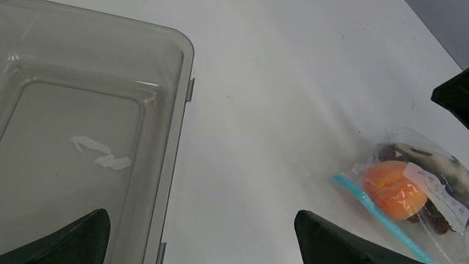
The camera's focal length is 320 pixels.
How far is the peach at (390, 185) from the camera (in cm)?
40.5
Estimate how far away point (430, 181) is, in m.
0.404
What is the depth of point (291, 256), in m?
0.435
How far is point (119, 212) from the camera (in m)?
0.418
